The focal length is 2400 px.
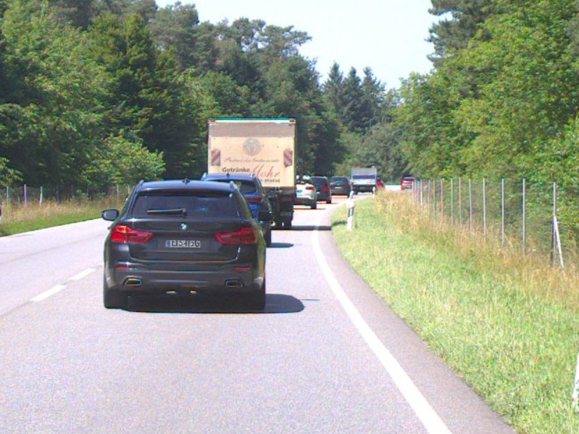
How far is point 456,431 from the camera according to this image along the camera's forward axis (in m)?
14.5

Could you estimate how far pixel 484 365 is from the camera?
18.5 meters

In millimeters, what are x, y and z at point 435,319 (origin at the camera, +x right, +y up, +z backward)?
(1481, -1034, -24460)

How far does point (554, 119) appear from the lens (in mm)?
66022

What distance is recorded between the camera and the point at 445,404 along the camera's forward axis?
52.8 ft

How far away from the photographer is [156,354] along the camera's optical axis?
66.7 feet

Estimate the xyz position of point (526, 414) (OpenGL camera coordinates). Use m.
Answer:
(1.50, -1.24, -15.20)

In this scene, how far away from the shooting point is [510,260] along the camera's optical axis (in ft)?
120

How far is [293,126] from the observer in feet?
227

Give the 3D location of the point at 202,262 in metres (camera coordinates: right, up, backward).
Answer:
(-0.94, -0.49, -25.87)

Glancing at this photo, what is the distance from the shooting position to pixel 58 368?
61.5 ft

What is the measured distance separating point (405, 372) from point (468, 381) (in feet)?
3.02

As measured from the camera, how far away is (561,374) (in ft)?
56.3
